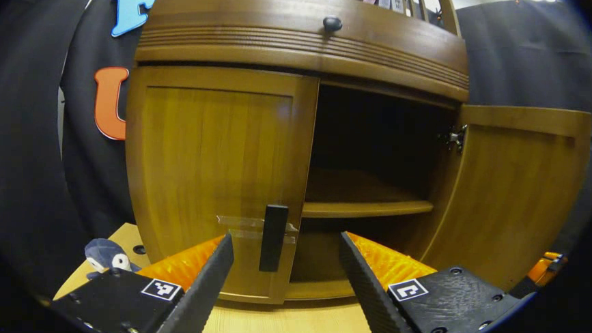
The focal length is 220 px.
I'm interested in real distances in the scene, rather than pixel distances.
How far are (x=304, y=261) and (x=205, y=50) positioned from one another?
0.579 meters

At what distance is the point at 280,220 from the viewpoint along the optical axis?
282 millimetres

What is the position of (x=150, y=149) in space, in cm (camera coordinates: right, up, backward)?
(-19.8, 2.0, -25.0)

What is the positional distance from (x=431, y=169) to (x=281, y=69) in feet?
1.092

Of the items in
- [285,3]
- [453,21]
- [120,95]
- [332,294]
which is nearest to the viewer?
[285,3]

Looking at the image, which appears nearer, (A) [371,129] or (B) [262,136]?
(B) [262,136]

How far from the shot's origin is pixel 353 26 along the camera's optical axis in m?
0.226

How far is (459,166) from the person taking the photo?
0.922 ft

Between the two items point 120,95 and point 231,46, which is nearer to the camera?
point 231,46

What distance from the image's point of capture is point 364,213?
1.030ft

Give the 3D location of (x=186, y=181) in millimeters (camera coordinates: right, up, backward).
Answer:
(-150, -28, -275)

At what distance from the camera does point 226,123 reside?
254 mm

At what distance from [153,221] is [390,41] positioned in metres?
0.475

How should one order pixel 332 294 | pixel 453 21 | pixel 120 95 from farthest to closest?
pixel 120 95, pixel 332 294, pixel 453 21

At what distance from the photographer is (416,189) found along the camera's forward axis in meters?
0.400

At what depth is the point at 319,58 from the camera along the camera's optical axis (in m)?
0.236

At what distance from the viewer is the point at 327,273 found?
0.493m

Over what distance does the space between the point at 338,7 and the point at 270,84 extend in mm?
164

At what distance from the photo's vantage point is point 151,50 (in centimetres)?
19.9

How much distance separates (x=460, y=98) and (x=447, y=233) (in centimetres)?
26.3

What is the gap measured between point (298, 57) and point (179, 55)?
152 mm

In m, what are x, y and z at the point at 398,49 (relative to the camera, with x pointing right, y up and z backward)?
(0.146, 0.181, -0.240)

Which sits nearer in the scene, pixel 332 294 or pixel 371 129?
pixel 332 294
